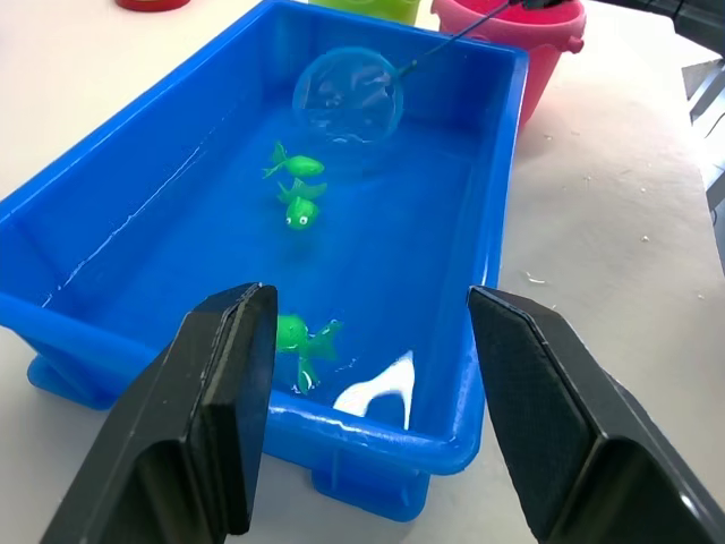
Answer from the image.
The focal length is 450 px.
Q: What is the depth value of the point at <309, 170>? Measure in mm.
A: 249 mm.
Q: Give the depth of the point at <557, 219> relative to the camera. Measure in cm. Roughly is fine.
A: 28 cm.
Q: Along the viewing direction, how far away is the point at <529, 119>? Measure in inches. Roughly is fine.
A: 14 in.
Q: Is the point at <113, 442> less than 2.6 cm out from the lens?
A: No.
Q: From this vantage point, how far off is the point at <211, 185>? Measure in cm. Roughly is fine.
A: 24 cm.
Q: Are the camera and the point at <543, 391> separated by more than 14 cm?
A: No.
